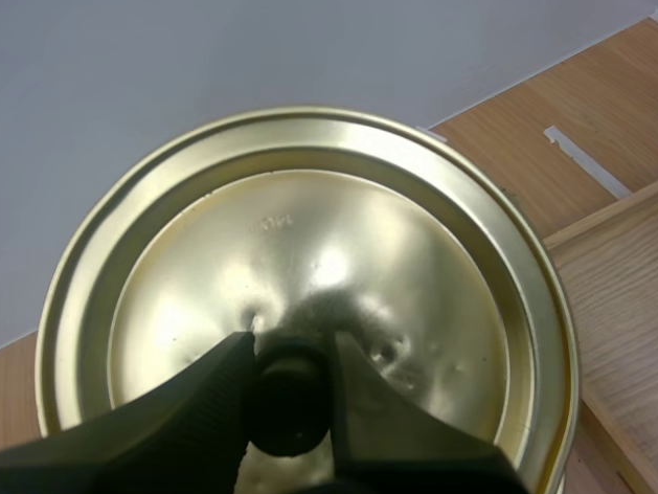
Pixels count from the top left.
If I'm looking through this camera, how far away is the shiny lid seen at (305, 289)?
137mm
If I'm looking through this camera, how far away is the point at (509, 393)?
132mm
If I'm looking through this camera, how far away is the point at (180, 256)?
140mm
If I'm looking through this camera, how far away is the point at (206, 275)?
139mm
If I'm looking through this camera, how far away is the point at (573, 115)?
342mm
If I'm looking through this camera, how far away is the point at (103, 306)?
137mm
